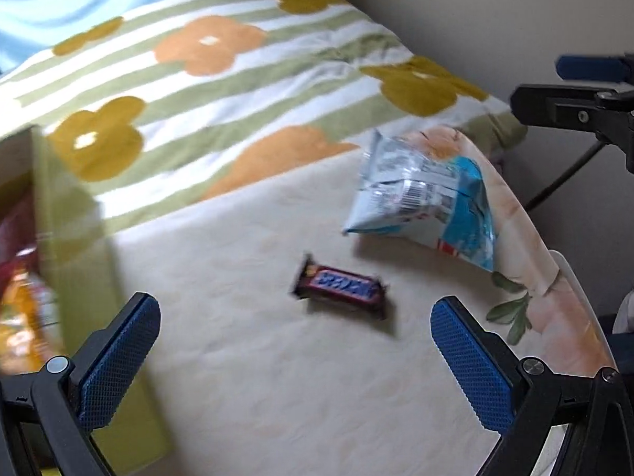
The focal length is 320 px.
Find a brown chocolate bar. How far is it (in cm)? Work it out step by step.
Position in the image: (342, 287)
Edges: (298, 275), (386, 297)
Size in pixels = √((386 − 298)² + (297 − 275)²) = 91 px
Actual size ≈ 7.3 cm
Distance from the camera = focal length × actual size ÷ size in pixels = 320 × 7.3 ÷ 91 = 25.7 cm
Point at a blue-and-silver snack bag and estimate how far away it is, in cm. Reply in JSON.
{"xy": [423, 199], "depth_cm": 24.5}
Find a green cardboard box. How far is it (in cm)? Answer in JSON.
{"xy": [82, 231], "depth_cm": 20.7}
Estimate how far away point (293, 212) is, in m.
0.301
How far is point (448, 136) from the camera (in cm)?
36.5
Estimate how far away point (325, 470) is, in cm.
18.9
